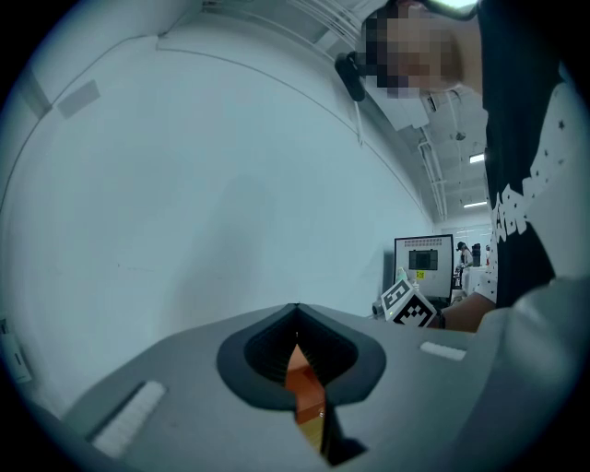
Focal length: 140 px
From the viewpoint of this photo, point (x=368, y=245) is 87.1 cm away.
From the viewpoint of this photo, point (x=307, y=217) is 60.9 cm away.
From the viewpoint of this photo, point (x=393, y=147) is 168.0 cm away.
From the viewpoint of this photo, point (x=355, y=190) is 85.1 cm away.
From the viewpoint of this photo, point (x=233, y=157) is 45.4 cm away.
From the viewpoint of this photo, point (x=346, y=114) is 97.7 cm away.
